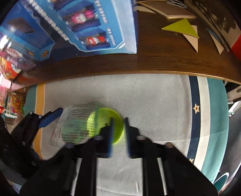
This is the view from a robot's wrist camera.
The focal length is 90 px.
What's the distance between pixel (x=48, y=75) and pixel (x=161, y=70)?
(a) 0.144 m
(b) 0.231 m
(b) 0.231 m
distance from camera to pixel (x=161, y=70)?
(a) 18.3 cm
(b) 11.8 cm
(b) 11.8 cm
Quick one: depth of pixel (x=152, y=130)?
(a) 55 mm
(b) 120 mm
(b) 120 mm
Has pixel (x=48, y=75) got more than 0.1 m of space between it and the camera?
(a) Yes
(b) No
(a) Yes
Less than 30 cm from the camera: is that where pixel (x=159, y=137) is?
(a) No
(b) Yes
(b) Yes
